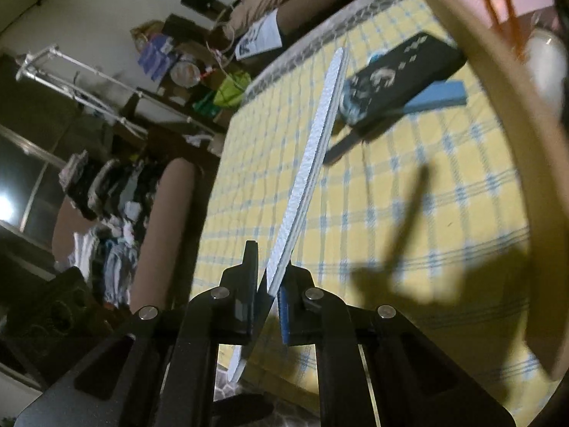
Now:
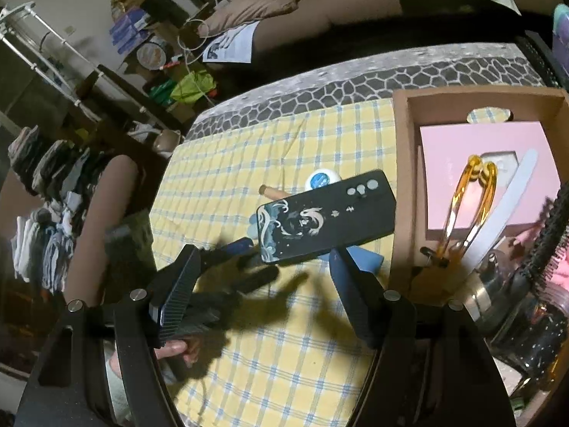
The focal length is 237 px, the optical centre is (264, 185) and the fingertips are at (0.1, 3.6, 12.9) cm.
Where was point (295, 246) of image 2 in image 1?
[378, 98]
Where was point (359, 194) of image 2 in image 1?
[413, 49]
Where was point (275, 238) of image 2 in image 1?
[355, 102]
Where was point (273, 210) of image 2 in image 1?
[345, 85]
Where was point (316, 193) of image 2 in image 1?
[377, 62]
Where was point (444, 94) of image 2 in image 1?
out of view
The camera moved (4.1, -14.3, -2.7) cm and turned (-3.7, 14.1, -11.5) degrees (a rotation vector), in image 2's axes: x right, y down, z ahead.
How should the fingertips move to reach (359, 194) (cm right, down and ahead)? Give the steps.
Match in image 1: (413, 49)
Lens distortion: too large to triangulate
Depth ≈ 24.2 cm
Right of the camera ≈ 10.3 cm
Down from the camera ≈ 1.0 cm
Offset = (right, down, depth) - fingertips = (10.3, 1.0, 24.2) - (0.1, 3.6, 12.9) = (10.2, -2.6, 11.3) cm
Is that point where the fingertips would close? no
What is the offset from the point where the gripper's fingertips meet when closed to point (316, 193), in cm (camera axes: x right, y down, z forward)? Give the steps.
Match in image 1: (377, 62)
Lens distortion: too large to triangulate
Depth ≈ 26.6 cm
Right of the camera = (x - centre x) · depth / focal length = (316 - 264) · 26.6 / 237 = 5.8 cm
Down from the camera = (y - centre y) · depth / focal length = (193 - 185) · 26.6 / 237 = 0.9 cm
Offset = (right, down, depth) - fingertips = (5.8, 0.9, 26.6) - (0.1, 3.6, 12.9) = (5.7, -2.7, 13.7) cm
Is that point where the fingertips would close? no
